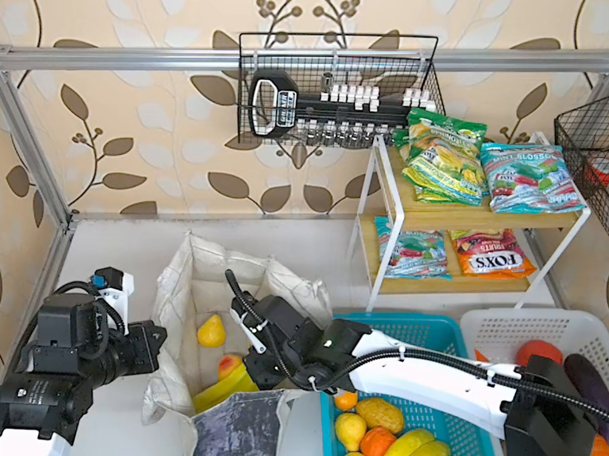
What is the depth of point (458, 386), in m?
0.505
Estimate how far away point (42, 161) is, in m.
1.126
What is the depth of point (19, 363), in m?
0.606
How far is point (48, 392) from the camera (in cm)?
49.2
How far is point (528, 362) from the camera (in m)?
0.493
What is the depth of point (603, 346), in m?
0.894
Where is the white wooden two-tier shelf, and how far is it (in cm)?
(510, 216), 75.7 cm
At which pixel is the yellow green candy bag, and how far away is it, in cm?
(446, 157), 76.6 cm
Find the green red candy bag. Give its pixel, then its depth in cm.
(416, 255), 90.1 cm
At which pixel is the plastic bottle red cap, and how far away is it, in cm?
(600, 171), 82.4 cm
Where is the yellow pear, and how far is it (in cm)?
(349, 427), 84.6 cm
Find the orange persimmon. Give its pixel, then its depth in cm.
(374, 444), 81.5 cm
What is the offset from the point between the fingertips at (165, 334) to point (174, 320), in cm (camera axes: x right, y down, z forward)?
0.5, -1.6, 4.4
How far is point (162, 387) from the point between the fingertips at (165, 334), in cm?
8.6
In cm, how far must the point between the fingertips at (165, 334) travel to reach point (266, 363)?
15.9
